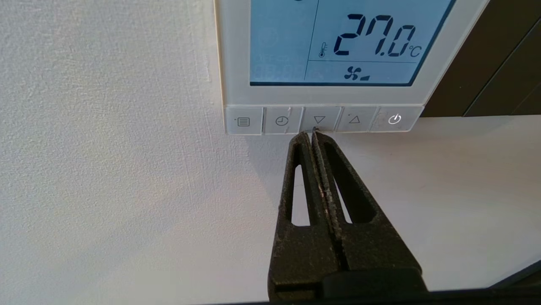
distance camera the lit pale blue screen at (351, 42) 90 mm
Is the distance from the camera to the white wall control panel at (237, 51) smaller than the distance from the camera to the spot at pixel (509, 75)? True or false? true
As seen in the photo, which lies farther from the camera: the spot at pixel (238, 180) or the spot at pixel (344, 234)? the spot at pixel (238, 180)
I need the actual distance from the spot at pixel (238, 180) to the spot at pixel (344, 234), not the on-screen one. 97 mm
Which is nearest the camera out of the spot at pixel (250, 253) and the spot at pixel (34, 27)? the spot at pixel (34, 27)
